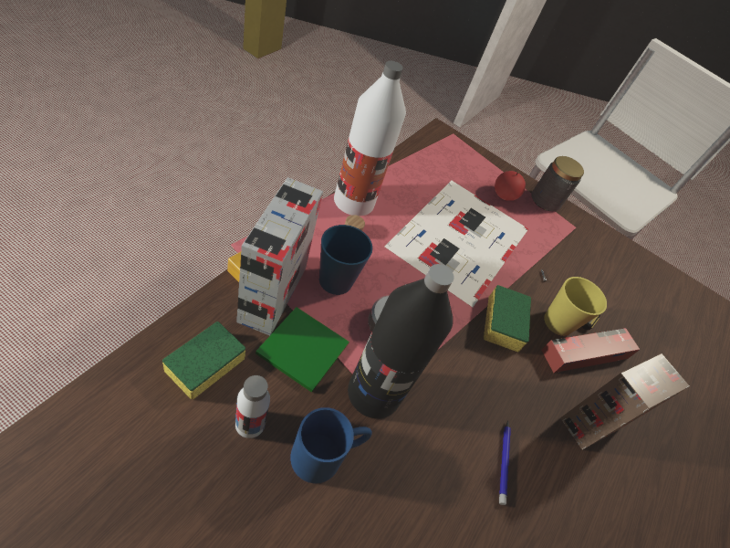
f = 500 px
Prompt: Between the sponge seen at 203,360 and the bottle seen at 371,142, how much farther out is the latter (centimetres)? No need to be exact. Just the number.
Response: 16

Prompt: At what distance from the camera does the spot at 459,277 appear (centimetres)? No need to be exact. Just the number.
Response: 100

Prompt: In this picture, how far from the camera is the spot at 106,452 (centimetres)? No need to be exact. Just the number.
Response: 67

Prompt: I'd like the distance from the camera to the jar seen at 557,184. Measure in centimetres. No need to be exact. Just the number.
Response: 114

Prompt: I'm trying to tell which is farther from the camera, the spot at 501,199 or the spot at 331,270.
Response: spot at 501,199

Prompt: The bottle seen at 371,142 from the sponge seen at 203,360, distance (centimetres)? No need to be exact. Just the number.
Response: 47

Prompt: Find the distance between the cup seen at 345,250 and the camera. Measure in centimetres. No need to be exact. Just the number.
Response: 91

